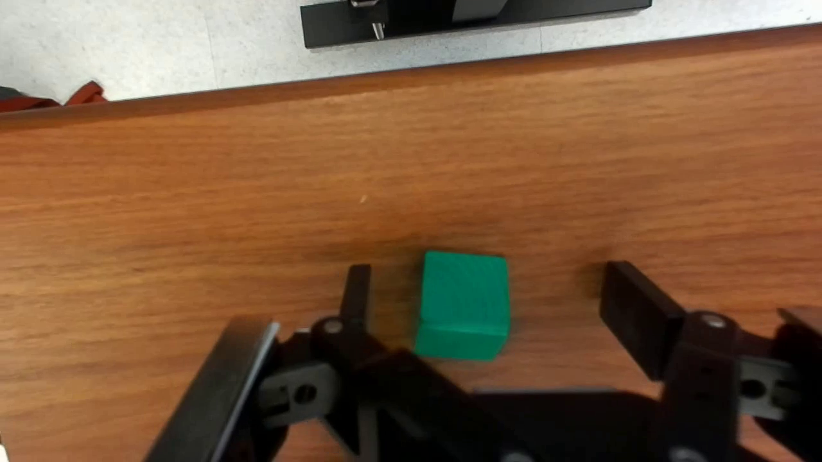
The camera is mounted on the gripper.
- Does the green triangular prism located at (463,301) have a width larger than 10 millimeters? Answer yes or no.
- Yes
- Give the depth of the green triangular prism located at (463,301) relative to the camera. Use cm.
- I'd say 14.8 centimeters.
